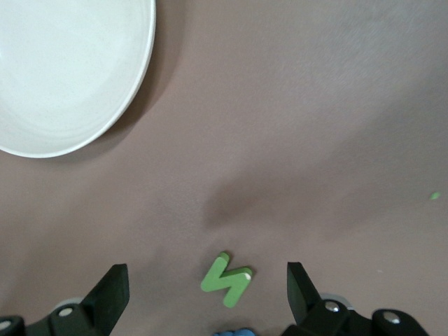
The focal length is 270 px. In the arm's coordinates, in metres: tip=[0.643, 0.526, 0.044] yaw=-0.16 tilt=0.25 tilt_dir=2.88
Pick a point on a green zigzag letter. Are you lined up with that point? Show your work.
Green zigzag letter: at (227, 278)
Going straight down, the gripper lands at: (225, 242)
Gap right in the image ≈ 0.004 m
Gap up in the image ≈ -0.025 m
Image right, in the arm's axes = (cos(yaw), sin(yaw)) = (cos(-0.16), sin(-0.16)) = (0.987, -0.159)
Image up, in the arm's axes = (-sin(yaw), cos(yaw)) = (0.159, 0.987)
Move = gap right × image right + gap up × image up = 0.004 × (0.987, -0.159) + (-0.025) × (0.159, 0.987) = (0.000, -0.025) m
Target = tip + move = (0.643, 0.526) + (0.000, -0.025) = (0.643, 0.501) m
Length of the move = √(0.000² + (-0.025)²) = 0.025 m
Lined up (within 0.02 m)? 0.025 ≥ 0.02, so no
